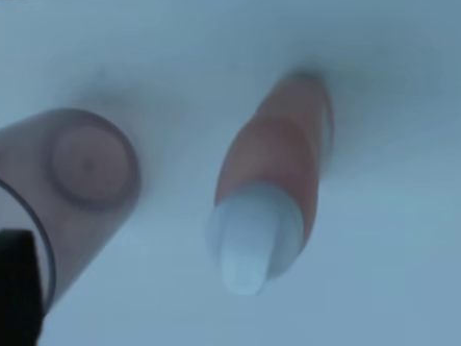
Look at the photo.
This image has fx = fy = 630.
### How much approach distance remains between the fingertips and the small pink bottle? Answer in cm. Digits only.
4.0

### From the jaws, how far left or right is the small pink bottle? Answer in cm. Digits only. Use signs: + is right.
-0.7

